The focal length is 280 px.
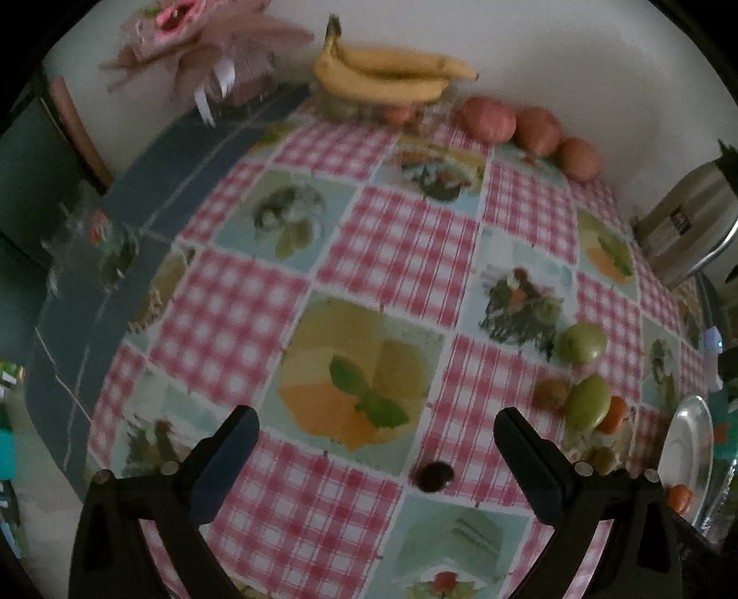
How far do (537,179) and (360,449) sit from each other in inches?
14.99

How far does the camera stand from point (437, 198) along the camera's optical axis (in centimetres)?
27.0

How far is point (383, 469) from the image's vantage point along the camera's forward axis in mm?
185

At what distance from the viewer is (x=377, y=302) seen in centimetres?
22.8

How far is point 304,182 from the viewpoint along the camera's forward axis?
271mm

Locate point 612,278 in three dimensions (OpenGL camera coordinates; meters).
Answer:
(0.294, 0.057, -0.253)

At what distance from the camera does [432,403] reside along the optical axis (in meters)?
0.204

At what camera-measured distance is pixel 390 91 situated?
25.6 cm

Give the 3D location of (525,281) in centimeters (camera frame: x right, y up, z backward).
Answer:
(14.7, 4.2, -24.4)

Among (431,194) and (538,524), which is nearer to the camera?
(538,524)

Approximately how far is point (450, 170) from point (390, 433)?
11.20 inches

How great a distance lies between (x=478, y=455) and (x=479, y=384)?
57 mm

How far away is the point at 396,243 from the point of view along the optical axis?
250 mm

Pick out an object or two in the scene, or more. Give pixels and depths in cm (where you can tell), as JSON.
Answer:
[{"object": "checked tablecloth", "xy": [406, 257], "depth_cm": 24.5}, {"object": "bananas", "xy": [387, 74]}]

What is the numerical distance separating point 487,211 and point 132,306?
391 mm

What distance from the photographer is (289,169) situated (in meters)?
0.278

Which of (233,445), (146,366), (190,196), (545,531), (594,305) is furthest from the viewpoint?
(190,196)

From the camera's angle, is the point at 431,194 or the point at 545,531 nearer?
the point at 545,531
